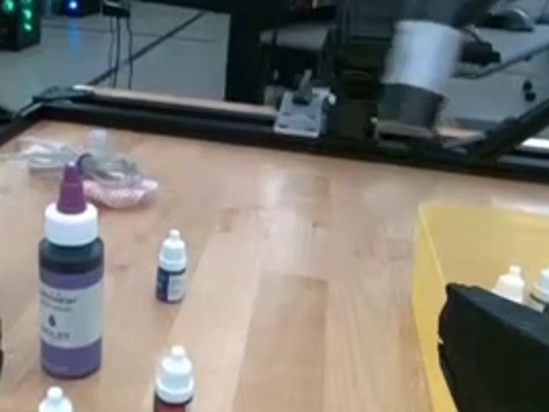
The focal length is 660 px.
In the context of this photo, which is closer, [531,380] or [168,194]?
[531,380]

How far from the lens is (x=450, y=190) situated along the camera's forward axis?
0.694 meters

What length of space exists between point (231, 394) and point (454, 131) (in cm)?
55.1

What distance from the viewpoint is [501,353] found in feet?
0.314

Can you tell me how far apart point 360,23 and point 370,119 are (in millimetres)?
110

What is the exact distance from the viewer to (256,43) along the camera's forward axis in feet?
3.788

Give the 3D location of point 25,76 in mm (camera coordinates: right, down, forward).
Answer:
(-1332, -697, 3361)

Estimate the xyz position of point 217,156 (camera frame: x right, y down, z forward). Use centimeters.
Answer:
(-6.3, -5.4, 71.0)

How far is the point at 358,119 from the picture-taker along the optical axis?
29.49 inches

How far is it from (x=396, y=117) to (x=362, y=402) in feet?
0.522

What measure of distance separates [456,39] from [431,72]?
0.023 meters

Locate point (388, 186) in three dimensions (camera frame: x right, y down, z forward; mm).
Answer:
(109, -20, 685)

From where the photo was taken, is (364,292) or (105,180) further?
(105,180)

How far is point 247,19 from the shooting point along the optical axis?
1155mm

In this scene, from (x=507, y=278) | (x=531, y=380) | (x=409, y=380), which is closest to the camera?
(x=531, y=380)

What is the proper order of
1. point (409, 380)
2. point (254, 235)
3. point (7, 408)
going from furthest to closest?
point (254, 235) → point (409, 380) → point (7, 408)

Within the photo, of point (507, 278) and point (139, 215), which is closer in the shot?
point (507, 278)

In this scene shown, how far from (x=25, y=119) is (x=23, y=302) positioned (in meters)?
0.359

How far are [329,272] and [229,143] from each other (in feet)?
0.940

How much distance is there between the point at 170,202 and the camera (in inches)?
22.91

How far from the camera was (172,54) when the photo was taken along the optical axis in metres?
3.765

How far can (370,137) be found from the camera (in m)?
0.766

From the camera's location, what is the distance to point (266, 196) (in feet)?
2.048
